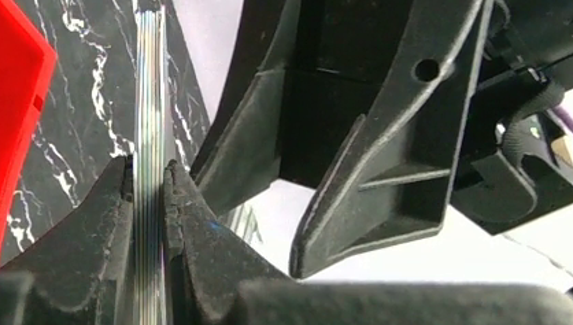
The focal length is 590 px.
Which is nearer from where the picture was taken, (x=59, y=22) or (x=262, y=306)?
(x=262, y=306)

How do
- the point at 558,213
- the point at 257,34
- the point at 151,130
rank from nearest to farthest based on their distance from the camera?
the point at 151,130 → the point at 257,34 → the point at 558,213

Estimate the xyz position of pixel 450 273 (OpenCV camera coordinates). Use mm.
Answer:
(218, 150, 902)

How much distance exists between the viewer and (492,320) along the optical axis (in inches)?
1.43

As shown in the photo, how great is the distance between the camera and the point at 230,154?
22.0cm

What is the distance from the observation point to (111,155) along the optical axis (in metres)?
0.497

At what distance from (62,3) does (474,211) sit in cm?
32.5

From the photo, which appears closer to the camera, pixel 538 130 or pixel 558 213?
pixel 538 130

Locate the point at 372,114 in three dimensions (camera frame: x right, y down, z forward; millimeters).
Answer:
(27, -16, 208)

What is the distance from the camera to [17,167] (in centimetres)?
24.9

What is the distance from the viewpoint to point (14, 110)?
261 millimetres

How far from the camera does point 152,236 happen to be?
0.119 m

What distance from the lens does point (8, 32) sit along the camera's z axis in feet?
0.860

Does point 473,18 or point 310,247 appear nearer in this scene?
point 310,247

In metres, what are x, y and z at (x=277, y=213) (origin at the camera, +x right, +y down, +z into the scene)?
(-0.017, 0.073, 0.902)

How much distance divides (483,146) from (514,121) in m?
0.019

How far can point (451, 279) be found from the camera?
90.6cm

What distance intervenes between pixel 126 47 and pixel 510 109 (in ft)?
1.158

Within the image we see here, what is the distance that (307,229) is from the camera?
18.6cm

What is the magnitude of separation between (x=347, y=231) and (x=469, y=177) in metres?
0.150

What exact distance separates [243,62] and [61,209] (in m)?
0.242

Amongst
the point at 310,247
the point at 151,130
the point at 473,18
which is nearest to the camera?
the point at 151,130

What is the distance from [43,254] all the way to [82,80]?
0.409 metres
